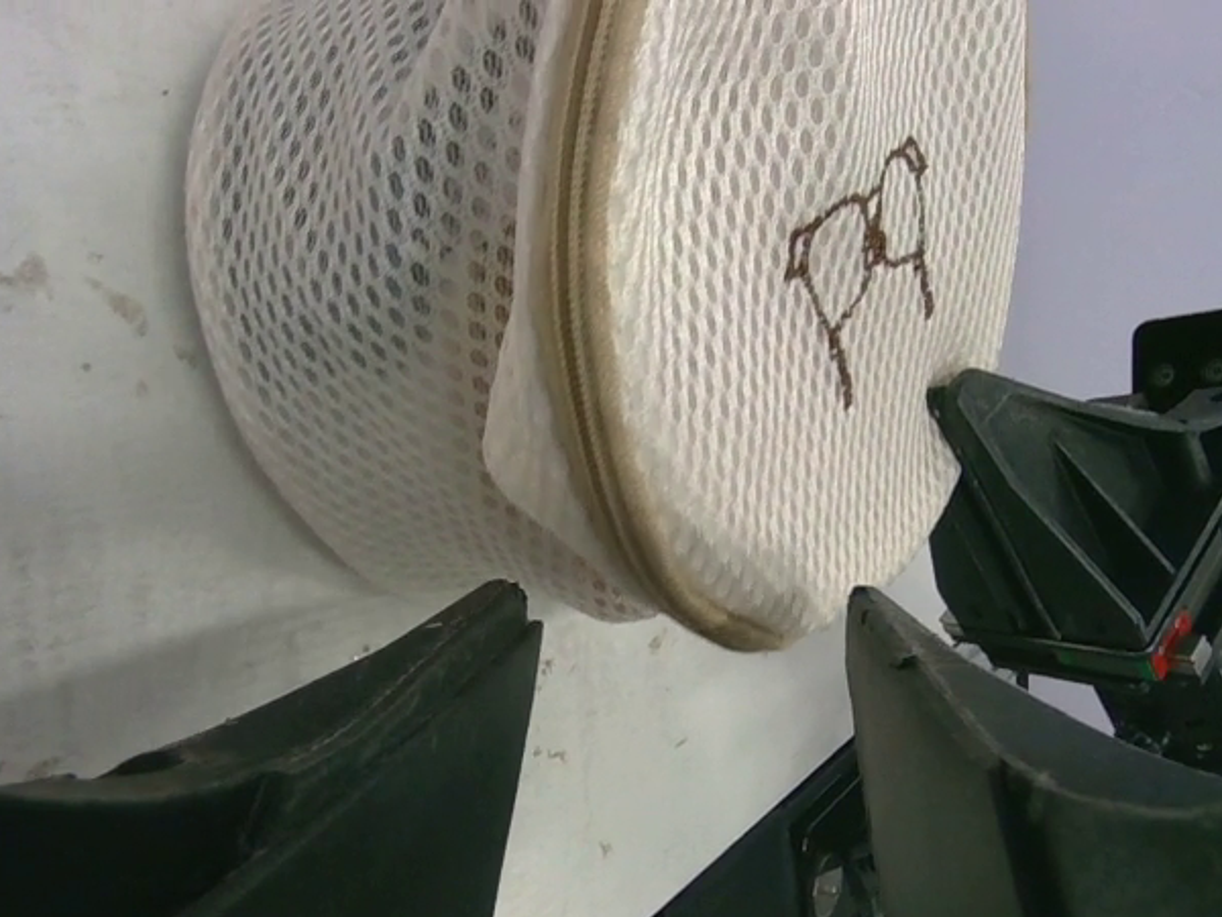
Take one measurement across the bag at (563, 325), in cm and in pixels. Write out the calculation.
Physical size ≈ 17.9 cm
Edges: (204, 325), (1003, 325)
Apparent size = 1003 - 204 = 799 px
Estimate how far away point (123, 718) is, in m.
0.169
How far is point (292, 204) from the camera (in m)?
0.146
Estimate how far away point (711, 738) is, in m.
0.347
